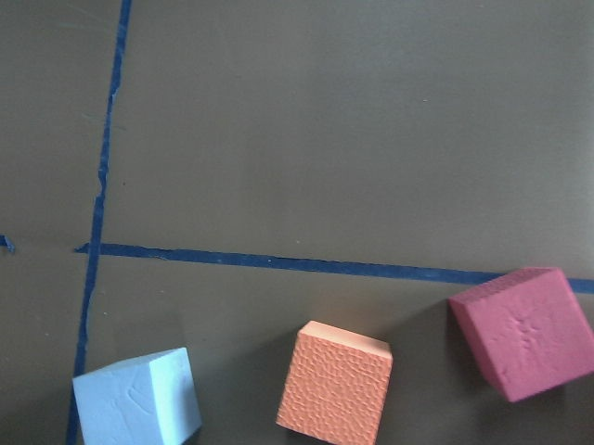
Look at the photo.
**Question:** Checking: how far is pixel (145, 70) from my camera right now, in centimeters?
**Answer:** About 37.9 cm.

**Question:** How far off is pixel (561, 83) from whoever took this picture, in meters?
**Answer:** About 0.320 m.

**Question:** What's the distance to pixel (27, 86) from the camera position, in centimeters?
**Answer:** About 39.7 cm.

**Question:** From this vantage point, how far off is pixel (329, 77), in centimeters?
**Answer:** About 35.0 cm.

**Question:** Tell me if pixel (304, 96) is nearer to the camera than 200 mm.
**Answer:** No.

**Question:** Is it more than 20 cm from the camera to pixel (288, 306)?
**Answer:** Yes.

